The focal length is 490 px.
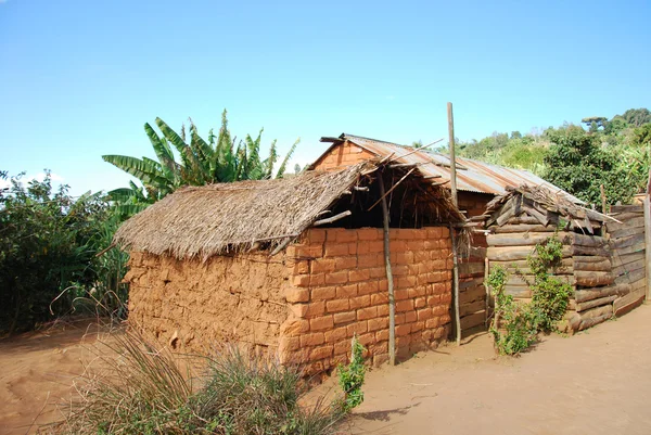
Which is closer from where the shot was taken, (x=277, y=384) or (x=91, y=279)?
(x=277, y=384)

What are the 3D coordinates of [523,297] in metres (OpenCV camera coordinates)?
(3.31, 1.34, 8.20)

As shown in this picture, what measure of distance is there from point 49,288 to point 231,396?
8.33 metres

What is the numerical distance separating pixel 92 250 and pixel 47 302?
174 cm

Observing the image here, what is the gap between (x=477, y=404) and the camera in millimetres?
4980

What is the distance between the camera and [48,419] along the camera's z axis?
17.7 feet

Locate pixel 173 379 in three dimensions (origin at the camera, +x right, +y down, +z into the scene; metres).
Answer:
(-1.14, 1.21, 3.66)

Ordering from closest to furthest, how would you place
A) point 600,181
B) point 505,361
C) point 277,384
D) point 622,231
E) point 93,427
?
point 93,427 < point 277,384 < point 505,361 < point 622,231 < point 600,181

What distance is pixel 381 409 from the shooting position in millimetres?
4855

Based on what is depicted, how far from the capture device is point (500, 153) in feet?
111

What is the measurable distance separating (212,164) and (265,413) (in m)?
9.15

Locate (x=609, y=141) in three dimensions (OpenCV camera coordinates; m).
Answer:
(19.40, -5.19, 33.56)

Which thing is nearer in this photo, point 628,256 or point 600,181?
point 628,256

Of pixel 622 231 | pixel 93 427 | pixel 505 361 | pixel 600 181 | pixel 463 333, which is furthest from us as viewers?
pixel 600 181

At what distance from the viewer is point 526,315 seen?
24.2 feet

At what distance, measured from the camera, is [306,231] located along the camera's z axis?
5.41 metres

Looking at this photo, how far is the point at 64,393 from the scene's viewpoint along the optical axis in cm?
629

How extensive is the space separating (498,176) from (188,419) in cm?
1187

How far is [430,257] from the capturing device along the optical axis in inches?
279

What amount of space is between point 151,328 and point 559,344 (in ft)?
20.6

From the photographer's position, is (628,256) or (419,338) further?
(628,256)

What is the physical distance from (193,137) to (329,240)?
284 inches

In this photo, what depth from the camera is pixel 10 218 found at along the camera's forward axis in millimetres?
9508
